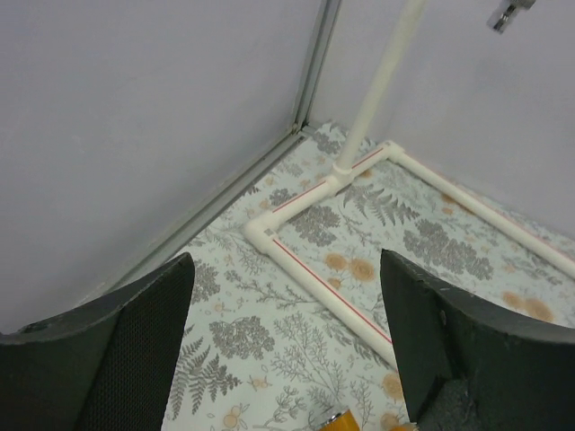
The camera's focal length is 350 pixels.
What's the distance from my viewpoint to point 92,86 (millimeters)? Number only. 305
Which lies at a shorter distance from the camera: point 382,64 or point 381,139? point 382,64
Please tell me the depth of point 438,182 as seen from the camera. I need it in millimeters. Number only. 684
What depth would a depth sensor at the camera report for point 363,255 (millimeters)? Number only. 525
